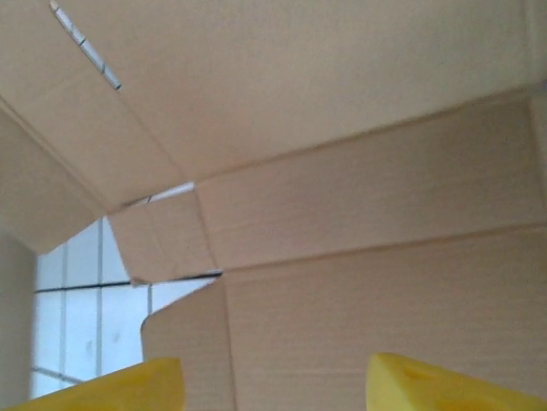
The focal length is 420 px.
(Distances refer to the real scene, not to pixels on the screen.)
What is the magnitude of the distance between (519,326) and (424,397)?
111 millimetres

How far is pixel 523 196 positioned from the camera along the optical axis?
161 millimetres

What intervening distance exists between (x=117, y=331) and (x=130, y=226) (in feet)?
0.655

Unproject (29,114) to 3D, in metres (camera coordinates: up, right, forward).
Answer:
(0.040, -0.105, 0.178)

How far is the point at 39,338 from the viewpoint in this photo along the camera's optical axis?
52.6 cm

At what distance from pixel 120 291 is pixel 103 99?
253mm

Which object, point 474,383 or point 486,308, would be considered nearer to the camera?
point 474,383

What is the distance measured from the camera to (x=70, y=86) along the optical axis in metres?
0.171

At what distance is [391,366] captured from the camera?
81 mm

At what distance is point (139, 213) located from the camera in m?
0.220

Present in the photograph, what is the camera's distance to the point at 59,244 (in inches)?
8.79

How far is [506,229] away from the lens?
0.163 meters

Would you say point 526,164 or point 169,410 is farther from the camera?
point 526,164

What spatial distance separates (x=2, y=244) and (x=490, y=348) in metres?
0.666

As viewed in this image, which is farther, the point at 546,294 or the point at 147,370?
the point at 546,294

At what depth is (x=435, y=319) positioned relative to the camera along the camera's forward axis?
173mm

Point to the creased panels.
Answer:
(380, 284)

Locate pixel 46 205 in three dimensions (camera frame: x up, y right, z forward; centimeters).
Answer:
(0.0, -11.5, 20.7)
